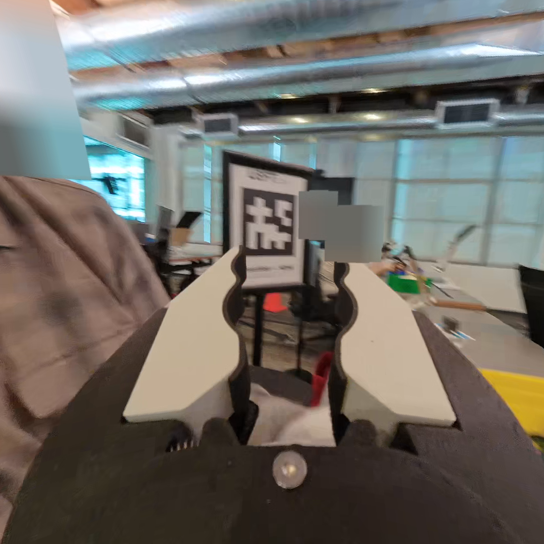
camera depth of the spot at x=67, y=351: 24.5 cm.
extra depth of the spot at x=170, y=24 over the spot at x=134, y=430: 254.4 cm.
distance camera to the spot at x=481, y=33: 244.5 cm.
